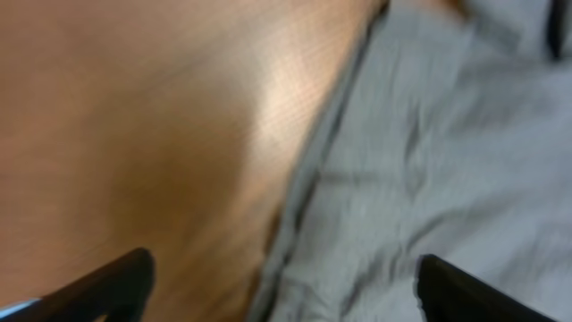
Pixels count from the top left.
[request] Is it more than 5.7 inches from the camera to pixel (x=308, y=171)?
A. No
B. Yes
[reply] B
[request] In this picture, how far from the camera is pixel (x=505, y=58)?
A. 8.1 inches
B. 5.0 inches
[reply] A
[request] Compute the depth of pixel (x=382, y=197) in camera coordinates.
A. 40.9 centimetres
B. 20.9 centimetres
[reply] B
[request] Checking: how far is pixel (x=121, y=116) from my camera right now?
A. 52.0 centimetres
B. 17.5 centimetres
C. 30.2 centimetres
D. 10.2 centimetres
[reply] B
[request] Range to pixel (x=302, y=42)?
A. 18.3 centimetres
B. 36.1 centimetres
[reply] A
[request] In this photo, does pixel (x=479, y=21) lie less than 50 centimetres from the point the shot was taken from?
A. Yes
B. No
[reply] A
